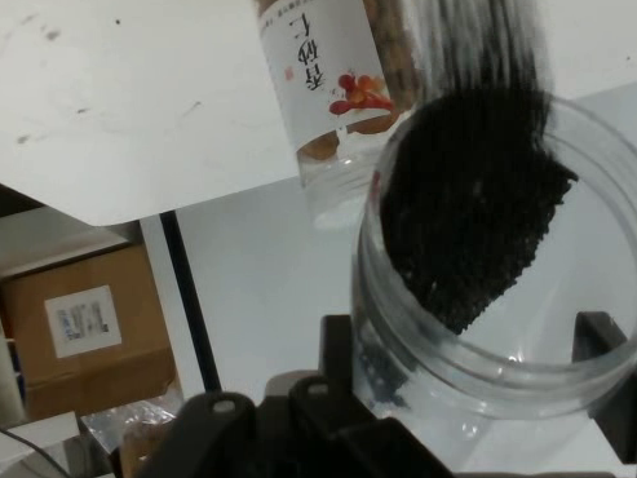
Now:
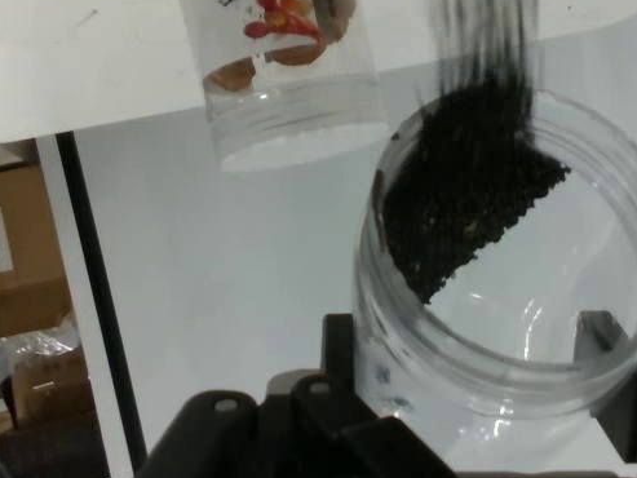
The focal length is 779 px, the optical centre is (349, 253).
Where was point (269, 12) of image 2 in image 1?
[349, 92]
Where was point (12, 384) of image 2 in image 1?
[120, 455]
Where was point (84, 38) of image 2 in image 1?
[188, 126]
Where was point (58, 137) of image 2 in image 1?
[162, 217]
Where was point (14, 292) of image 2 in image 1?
[123, 364]
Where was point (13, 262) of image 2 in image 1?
[122, 336]
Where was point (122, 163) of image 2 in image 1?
[217, 237]
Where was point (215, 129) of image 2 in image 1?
[308, 193]
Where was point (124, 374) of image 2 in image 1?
hidden
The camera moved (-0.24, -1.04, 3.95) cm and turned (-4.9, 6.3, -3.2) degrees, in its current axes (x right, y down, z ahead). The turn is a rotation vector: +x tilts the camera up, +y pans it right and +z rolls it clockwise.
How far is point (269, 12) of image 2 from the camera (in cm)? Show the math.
Same point in image 1: (349, 92)
Lens distortion: small
With the camera's turn undone = (349, 92) rotated by (4.9, -6.3, 3.2) degrees = (273, 18)
Parallax in y = 18 - 12 = 6 px, too small to triangulate
Depth by eye: about 25.6 cm
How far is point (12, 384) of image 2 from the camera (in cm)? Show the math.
Same point in image 1: (120, 455)
Lens distortion: small
With the camera's turn undone = (120, 455) rotated by (4.9, -6.3, 3.2) degrees = (19, 376)
Parallax in y = 376 - 384 = -8 px, too small to triangulate
Depth by eye: about 171.3 cm
